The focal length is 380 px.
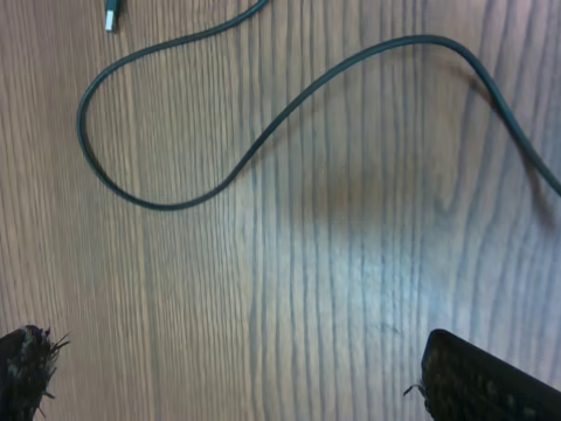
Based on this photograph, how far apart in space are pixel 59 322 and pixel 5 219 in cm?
10.6

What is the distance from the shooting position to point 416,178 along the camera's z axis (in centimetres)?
23.8

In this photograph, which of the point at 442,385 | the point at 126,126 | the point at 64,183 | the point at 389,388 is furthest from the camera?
the point at 64,183

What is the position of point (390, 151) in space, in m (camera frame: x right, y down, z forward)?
(0.067, -0.036, 0.239)

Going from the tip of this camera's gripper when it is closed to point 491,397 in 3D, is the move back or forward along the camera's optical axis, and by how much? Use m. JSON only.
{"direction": "back", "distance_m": 0.019}

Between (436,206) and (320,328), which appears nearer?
(436,206)

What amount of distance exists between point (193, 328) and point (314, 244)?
11.7 centimetres

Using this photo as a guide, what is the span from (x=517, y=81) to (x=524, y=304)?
0.416 feet

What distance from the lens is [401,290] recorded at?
0.25m

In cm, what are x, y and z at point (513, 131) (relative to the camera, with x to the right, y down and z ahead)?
(12.8, -4.4, 22.2)

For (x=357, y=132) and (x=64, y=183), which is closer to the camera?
(x=357, y=132)

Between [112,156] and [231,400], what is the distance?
21.1 centimetres

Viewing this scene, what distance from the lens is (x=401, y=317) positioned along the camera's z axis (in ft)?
0.82

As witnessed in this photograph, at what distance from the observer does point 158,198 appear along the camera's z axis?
281 mm

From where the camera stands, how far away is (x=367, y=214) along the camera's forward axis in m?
0.25

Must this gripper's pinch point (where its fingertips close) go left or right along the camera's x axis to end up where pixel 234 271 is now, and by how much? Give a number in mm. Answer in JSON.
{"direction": "left", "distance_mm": 24}

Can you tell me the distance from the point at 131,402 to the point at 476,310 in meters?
0.28

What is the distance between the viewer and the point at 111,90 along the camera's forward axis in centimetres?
27.8

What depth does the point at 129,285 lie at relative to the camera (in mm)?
298

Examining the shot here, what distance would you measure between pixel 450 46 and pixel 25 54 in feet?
1.04

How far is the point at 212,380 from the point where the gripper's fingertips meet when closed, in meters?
0.22

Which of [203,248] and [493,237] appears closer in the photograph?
[493,237]

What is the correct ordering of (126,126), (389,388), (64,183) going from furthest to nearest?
1. (64,183)
2. (126,126)
3. (389,388)

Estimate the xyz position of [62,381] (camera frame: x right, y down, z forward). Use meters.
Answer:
(-0.201, 0.158, 0.329)

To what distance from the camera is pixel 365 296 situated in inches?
10.04

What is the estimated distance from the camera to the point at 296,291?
0.27 metres

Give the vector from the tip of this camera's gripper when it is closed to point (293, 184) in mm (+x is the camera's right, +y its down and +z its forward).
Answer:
(19, -52, 161)
